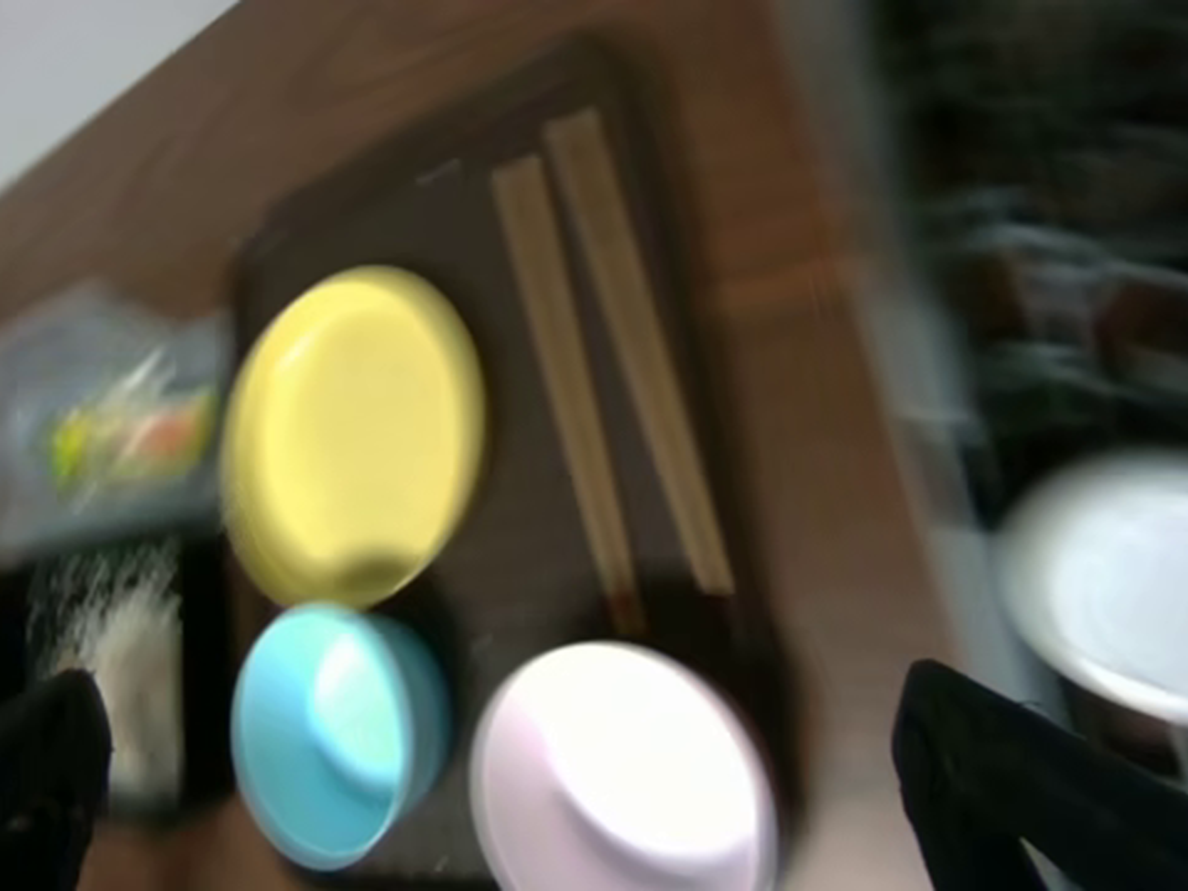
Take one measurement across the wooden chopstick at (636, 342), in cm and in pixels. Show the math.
Real size ≈ 23.5 cm
Edge pixels: (569, 117), (710, 591)
Size in pixels = √((710 − 569)² + (591 − 117)²) = 495 px
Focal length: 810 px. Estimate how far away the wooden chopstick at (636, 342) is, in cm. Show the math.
Depth = focal length × real size ÷ size in pixels = 810 × 23.5 ÷ 495 = 38.5 cm
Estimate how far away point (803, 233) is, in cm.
32.7
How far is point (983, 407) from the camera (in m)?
0.276
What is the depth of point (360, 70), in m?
0.489
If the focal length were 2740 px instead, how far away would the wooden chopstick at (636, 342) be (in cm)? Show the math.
Depth = focal length × real size ÷ size in pixels = 2740 × 23.5 ÷ 495 = 130.1 cm
